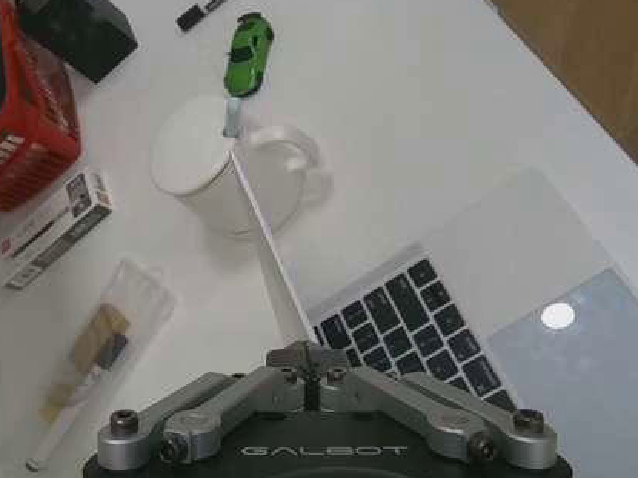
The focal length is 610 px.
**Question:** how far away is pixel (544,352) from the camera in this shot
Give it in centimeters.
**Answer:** 36.7 centimeters

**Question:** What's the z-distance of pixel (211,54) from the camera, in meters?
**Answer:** 0.619 meters

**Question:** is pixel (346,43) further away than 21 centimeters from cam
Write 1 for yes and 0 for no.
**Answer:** 1

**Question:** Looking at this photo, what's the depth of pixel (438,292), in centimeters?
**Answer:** 40.9 centimeters

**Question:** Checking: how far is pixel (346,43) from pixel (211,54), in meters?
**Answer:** 0.162 meters

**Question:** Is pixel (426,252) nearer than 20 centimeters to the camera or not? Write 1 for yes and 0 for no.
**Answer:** 0

